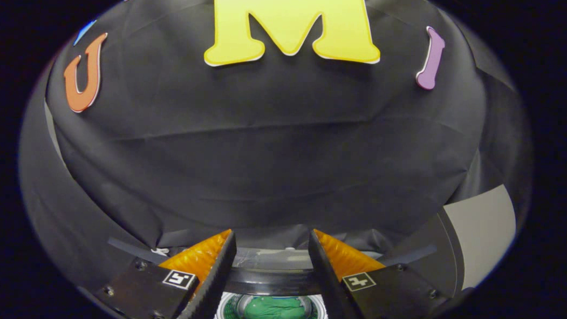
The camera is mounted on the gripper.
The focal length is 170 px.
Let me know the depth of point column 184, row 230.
0.752 m
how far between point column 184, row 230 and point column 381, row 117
1.040 m
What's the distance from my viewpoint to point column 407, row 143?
0.466 m
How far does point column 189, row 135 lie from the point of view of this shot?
0.379 m
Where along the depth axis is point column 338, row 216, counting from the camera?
0.713 m
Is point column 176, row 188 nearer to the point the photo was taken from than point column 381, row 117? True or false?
False
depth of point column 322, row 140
0.434 m
